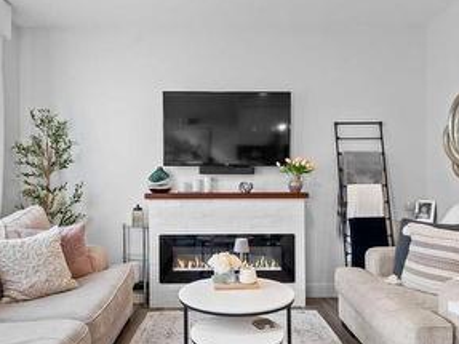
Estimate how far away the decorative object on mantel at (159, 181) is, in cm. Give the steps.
Opposite edges: (159, 166), (159, 193)
True span ≈ 25.7 cm
Span in the image = 193 - 166 = 27 px
Focal length ≈ 370 px
Depth = focal length · true span / span in the image = 370 · 25.7 / 27 = 352.2 cm
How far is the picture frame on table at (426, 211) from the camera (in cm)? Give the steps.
Opposite edges: (425, 199), (425, 223)
True span ≈ 22.6 cm
Span in the image = 223 - 199 = 24 px
Depth = focal length · true span / span in the image = 370 · 22.6 / 24 = 348.4 cm
